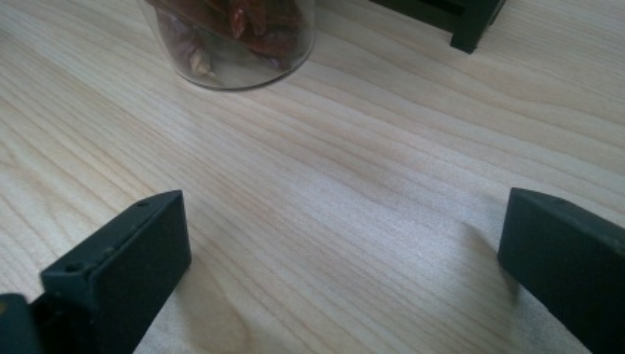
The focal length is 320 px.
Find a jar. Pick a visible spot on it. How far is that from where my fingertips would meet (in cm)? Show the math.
Where the fingertips would meet: at (337, 195), depth ≈ 11.2 cm
Jar: at (235, 42), depth ≈ 10.9 cm
Ahead = object depth - fingertip depth = 10.9 - 11.2 = -0.3 cm
Right of the fingertips ≈ -3.5 cm
Down from the fingertips ≈ -5.2 cm
Straight-line distance = √(ahead² + right² + down²) = √((-0.3)² + (-3.5)² + (-5.2)²) = 6.3 cm
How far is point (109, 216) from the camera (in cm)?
10.2
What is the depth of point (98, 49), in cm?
13.7
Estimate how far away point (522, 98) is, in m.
0.123
